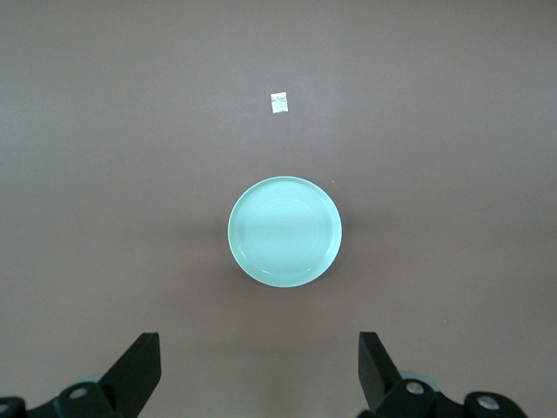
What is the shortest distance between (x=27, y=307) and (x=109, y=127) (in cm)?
35.1

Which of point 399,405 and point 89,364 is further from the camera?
point 89,364

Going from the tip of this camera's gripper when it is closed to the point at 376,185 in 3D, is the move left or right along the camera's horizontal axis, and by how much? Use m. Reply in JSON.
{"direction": "right", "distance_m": 0.165}

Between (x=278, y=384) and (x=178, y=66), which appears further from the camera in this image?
(x=278, y=384)

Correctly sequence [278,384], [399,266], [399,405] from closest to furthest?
[399,405], [399,266], [278,384]

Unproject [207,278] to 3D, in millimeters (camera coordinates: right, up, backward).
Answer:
(-126, -112, -577)

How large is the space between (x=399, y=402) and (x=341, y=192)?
0.47m

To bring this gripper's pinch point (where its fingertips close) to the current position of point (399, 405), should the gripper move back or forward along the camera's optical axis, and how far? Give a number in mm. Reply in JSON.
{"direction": "back", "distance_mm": 68}

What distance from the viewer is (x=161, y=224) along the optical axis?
0.56 m

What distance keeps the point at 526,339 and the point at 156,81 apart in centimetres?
76.7

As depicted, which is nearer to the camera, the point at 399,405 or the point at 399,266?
the point at 399,405

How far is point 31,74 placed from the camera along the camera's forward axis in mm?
518

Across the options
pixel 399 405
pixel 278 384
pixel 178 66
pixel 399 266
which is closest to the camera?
pixel 399 405

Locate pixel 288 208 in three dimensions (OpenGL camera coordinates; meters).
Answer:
(0.012, 0.007, -0.553)

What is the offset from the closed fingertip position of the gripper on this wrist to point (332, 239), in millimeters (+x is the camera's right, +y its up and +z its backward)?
(94, 19, -391)

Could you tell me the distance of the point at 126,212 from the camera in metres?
0.56

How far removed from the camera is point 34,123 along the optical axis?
531 mm

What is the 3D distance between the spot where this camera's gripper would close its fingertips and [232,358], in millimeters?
488

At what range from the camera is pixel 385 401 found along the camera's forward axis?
101 mm

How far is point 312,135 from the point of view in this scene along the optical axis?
535 millimetres

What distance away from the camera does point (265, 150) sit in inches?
21.23

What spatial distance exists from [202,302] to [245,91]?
360 millimetres

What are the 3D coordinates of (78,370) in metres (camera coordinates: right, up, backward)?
(-0.368, -0.287, -0.607)

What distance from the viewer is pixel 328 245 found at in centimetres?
56.1

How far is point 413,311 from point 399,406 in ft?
1.78

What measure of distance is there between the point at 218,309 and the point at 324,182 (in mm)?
285

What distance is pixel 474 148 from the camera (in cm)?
53.8
